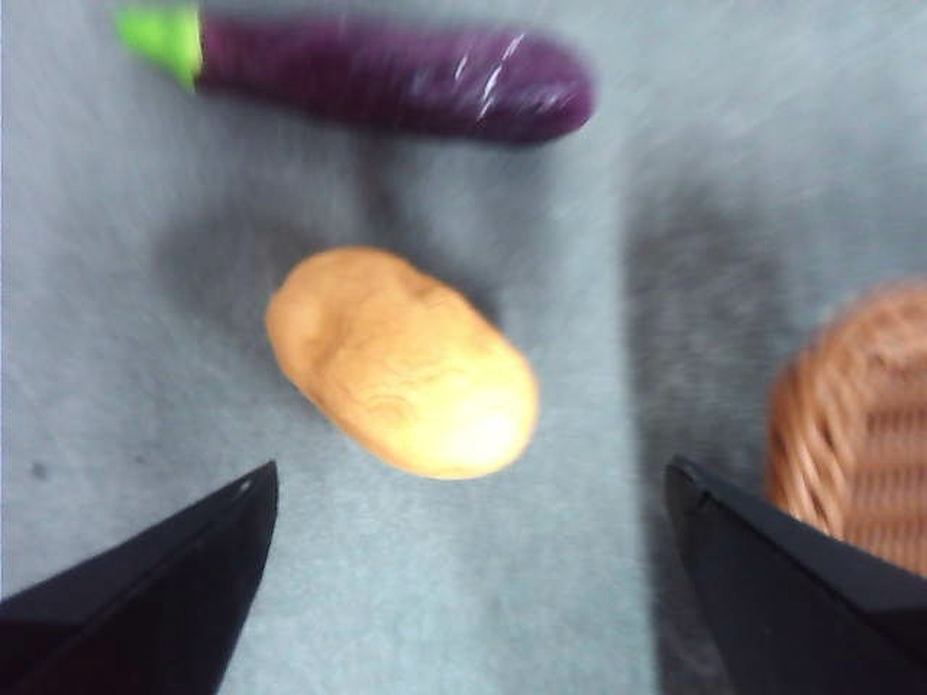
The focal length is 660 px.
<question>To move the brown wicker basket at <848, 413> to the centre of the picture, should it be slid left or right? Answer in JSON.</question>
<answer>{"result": "left"}</answer>
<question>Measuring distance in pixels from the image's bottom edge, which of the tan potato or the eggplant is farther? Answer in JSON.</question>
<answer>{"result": "the eggplant"}</answer>
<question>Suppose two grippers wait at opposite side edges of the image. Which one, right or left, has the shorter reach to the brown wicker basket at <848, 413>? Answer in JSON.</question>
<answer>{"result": "right"}</answer>
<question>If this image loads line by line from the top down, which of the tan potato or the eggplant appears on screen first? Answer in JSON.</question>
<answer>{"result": "the eggplant"}</answer>
